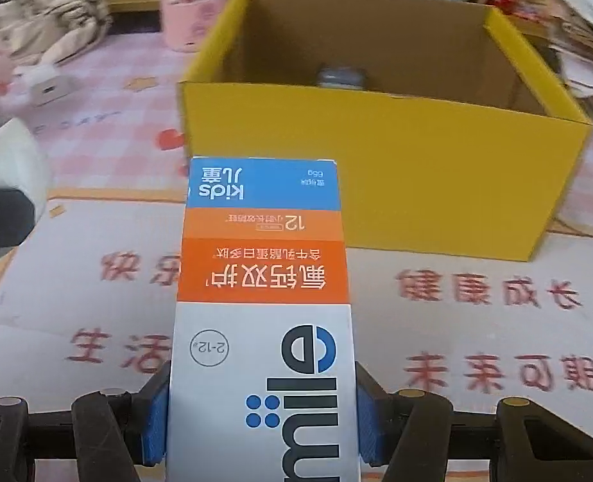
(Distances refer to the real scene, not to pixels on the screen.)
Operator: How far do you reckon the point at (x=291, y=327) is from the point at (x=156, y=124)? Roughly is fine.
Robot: about 364 mm
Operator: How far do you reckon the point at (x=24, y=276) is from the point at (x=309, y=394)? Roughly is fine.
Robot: about 271 mm
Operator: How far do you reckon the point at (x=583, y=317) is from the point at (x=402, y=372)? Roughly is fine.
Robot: about 148 mm
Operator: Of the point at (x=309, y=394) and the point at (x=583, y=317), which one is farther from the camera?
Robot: the point at (x=583, y=317)
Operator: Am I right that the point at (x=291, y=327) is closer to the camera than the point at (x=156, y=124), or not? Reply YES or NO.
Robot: YES
